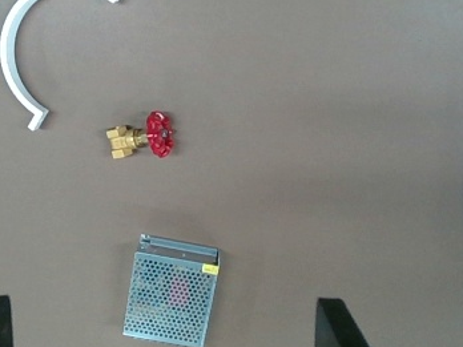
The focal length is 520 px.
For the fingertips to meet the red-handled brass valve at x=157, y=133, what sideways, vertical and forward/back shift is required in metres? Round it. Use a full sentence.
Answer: The three-part move needed to put the fingertips on the red-handled brass valve at x=157, y=133 is 0.03 m left, 0.03 m up and 0.40 m forward.
